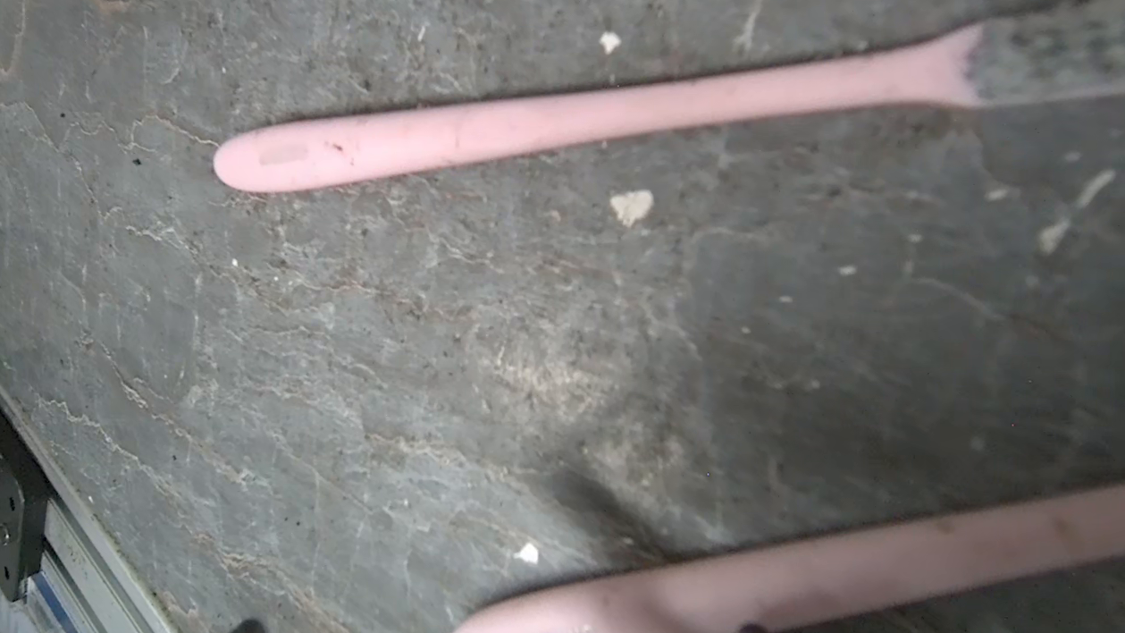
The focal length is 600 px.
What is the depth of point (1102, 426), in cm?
7.8
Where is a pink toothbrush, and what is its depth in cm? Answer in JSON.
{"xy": [620, 620], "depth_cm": 11.5}
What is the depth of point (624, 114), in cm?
10.3
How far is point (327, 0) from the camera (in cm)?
14.4
